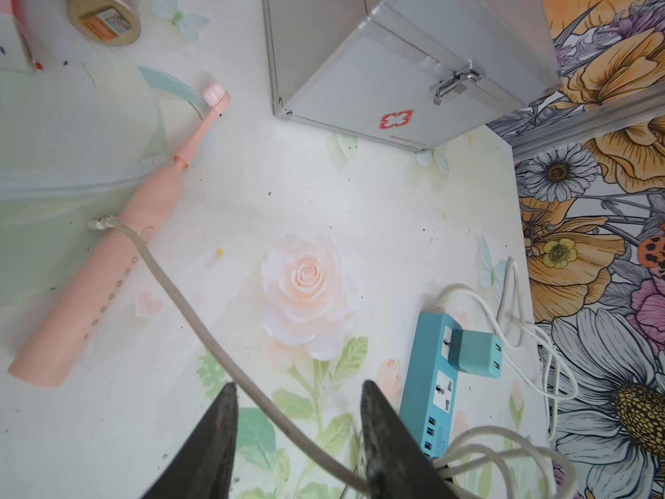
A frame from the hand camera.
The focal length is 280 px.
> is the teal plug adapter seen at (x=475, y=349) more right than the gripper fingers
Yes
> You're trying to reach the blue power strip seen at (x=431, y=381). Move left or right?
right
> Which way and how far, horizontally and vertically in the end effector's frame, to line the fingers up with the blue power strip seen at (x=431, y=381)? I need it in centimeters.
14.2 to the right / 18.0 down
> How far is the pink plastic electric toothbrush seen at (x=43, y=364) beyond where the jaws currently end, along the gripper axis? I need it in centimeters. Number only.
4.1
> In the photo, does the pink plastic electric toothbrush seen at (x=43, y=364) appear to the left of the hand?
Yes
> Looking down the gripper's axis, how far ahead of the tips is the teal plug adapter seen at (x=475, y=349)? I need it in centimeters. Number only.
16.6
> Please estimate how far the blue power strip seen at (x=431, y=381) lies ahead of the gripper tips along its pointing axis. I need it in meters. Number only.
0.147
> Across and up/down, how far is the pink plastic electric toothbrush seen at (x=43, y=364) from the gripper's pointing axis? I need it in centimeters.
13.5 to the left / 3.2 down
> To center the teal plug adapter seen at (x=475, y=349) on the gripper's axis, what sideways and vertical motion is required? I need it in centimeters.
19.4 to the right / 15.4 down
